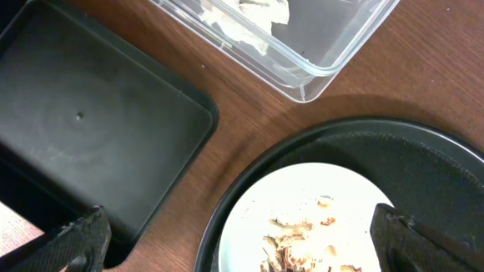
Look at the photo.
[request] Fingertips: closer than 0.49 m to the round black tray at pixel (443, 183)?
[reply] yep
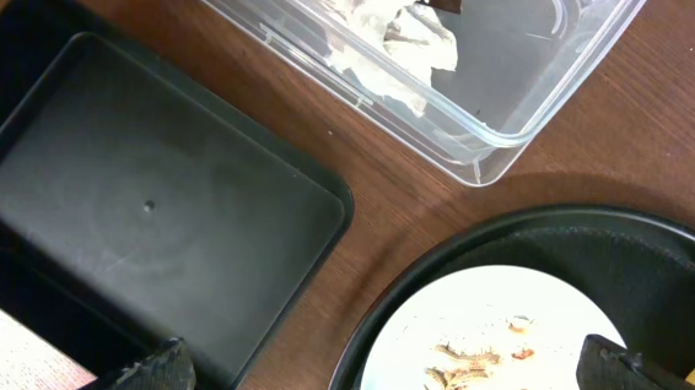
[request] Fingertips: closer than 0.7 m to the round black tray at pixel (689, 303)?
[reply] yep
